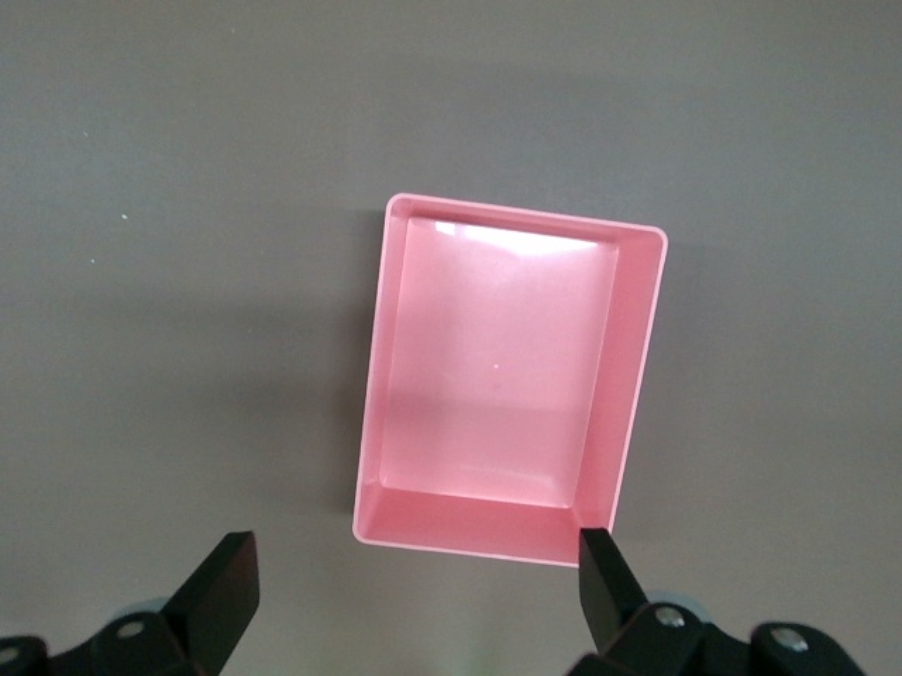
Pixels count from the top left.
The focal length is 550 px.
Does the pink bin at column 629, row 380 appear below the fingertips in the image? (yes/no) no
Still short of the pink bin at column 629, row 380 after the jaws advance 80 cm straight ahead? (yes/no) no
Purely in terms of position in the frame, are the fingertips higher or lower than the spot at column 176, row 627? higher
